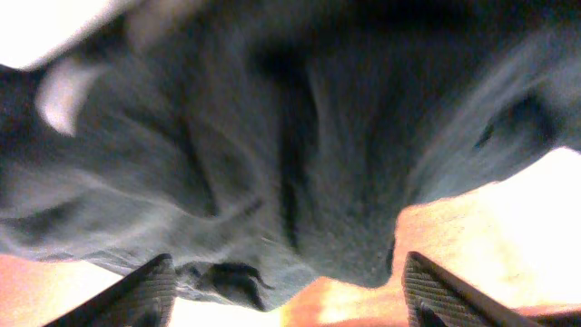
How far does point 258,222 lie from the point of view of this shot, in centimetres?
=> 13.8
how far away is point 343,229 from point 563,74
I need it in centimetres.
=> 9.1
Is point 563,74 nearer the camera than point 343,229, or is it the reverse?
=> point 563,74
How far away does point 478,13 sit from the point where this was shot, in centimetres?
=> 8.0
